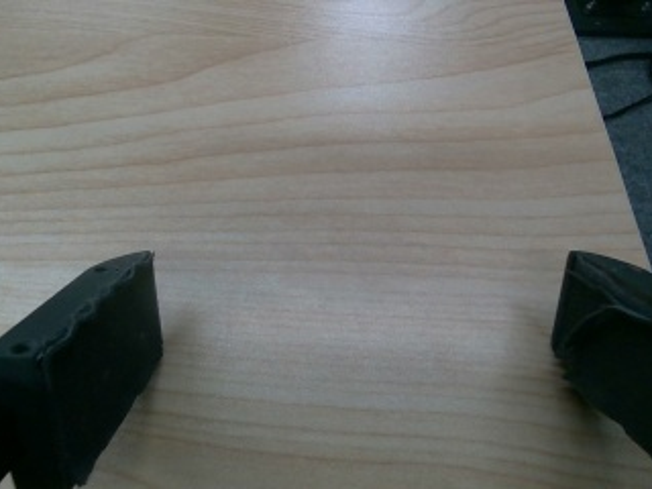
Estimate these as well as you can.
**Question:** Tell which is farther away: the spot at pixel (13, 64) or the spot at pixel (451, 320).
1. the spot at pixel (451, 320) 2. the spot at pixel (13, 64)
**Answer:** 2

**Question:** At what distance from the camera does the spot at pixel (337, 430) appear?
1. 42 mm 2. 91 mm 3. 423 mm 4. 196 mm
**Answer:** 2

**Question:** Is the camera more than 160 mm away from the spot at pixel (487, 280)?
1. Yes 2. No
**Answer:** 2

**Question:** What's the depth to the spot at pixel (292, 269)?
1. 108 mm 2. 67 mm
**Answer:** 1

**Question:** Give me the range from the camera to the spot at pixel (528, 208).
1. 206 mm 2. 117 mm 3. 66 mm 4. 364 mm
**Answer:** 2

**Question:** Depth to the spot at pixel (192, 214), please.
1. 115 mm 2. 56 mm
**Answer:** 1

